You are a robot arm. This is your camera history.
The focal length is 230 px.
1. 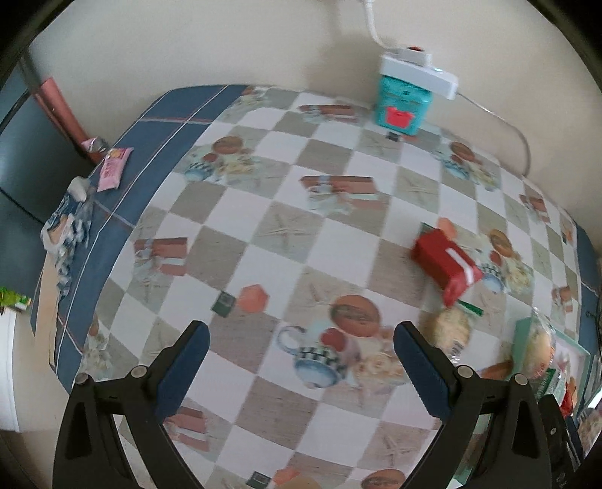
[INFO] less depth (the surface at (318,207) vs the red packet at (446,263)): The red packet at (446,263)
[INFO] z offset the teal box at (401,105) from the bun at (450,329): 0.073 m
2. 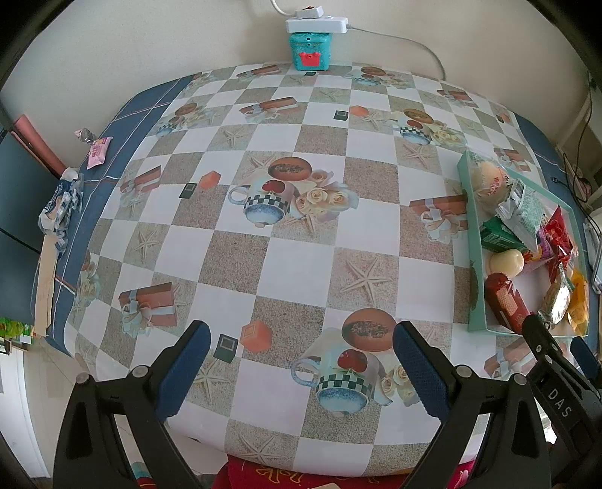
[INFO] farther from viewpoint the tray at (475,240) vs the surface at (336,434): The tray at (475,240)
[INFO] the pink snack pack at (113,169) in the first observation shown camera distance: 0.289 m
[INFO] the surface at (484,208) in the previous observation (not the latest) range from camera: 0.254 m
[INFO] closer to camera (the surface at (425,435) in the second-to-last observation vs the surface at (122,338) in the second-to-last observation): The surface at (425,435) in the second-to-last observation
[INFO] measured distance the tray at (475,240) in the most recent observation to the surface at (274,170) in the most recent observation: 0.245 m
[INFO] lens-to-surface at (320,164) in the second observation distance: 0.262 m
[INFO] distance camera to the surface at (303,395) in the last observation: 0.177 m
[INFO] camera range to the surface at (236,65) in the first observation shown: 0.346 m
